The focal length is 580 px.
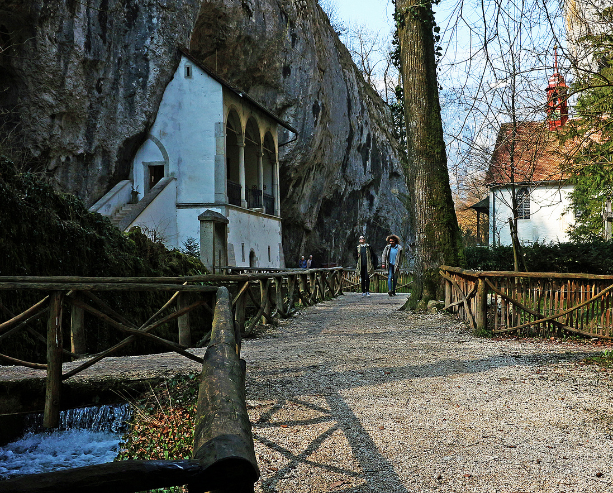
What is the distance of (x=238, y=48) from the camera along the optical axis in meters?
27.7

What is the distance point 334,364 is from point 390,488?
3583mm

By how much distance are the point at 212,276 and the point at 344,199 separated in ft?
105

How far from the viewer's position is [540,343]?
8.46 meters

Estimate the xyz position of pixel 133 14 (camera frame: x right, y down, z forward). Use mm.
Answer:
(-6714, -8992, 22637)

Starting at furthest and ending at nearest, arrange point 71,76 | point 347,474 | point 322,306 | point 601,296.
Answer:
point 71,76 > point 322,306 > point 601,296 > point 347,474

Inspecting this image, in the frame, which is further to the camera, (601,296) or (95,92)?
(95,92)

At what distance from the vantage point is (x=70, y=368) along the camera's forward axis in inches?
267

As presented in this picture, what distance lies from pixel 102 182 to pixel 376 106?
1190 inches

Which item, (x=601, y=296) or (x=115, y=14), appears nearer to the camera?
(x=601, y=296)

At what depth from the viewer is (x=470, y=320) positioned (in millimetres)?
9684

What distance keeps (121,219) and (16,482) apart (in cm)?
2118

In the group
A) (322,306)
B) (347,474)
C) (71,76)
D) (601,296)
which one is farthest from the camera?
(71,76)

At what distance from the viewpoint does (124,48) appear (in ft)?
74.4

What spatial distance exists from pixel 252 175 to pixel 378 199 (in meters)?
15.4

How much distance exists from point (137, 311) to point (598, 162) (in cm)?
814

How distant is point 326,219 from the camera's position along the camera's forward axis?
1561 inches

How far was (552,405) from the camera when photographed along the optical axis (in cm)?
511

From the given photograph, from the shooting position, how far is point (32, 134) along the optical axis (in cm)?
2085

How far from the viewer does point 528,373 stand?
6458mm

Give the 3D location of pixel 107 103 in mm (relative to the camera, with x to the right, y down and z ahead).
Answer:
(-7696, -5539, 22480)

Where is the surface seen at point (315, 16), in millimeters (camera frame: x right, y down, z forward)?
(547, -13796, 34766)

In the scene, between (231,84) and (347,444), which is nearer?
(347,444)
